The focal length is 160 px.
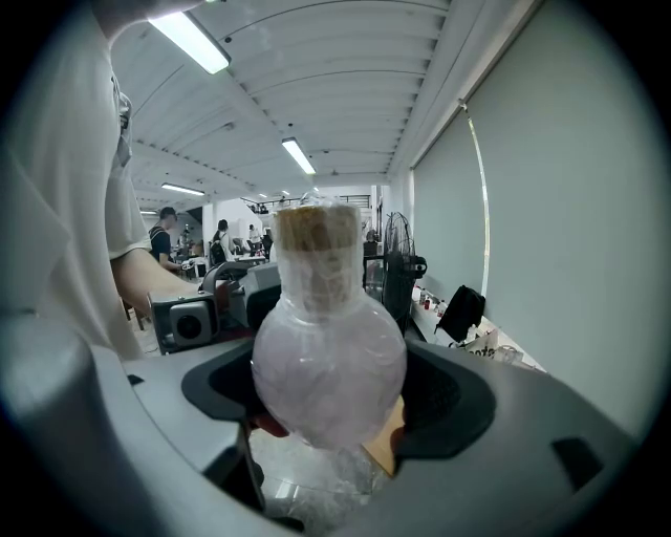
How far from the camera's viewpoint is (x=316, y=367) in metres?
0.07

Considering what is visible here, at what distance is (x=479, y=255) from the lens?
3.792 feet

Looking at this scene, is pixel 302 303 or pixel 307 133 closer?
pixel 302 303

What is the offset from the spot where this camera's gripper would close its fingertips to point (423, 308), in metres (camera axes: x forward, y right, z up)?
(1.844, 1.195, -0.554)

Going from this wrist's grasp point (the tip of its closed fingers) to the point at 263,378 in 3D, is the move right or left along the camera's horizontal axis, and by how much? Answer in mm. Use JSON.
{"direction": "left", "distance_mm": 32}

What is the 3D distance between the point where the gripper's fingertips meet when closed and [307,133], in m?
2.98

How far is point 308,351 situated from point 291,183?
4870 mm

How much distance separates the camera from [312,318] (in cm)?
7.7

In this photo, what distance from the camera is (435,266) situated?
78.58 inches

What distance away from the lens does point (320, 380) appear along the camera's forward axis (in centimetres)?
6.7

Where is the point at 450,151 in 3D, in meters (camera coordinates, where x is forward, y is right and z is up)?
(1.370, 1.333, 1.304)

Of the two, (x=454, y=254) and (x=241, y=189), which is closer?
(x=454, y=254)

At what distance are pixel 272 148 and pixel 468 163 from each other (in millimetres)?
3030

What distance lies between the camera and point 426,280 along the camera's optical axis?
7.496 feet

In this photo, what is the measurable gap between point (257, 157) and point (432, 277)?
12.722 feet

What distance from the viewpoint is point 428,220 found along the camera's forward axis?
86.45 inches

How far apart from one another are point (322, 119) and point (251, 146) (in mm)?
1413

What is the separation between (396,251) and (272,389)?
1176 mm

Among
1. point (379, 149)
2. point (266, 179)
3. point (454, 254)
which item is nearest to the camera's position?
point (454, 254)

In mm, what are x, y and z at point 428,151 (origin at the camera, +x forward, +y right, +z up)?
(1891, 1398, 1690)

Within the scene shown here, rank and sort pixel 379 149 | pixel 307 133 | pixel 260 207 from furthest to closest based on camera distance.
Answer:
pixel 260 207 → pixel 379 149 → pixel 307 133

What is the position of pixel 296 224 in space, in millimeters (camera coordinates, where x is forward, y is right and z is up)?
(71, -18, 18)

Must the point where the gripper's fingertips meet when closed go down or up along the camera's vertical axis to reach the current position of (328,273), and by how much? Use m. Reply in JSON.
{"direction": "up", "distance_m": 0.049}

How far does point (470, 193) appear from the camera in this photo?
46.98 inches

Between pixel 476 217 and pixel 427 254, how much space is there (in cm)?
114.1

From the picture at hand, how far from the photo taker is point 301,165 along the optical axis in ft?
8.59

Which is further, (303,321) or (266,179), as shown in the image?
(266,179)
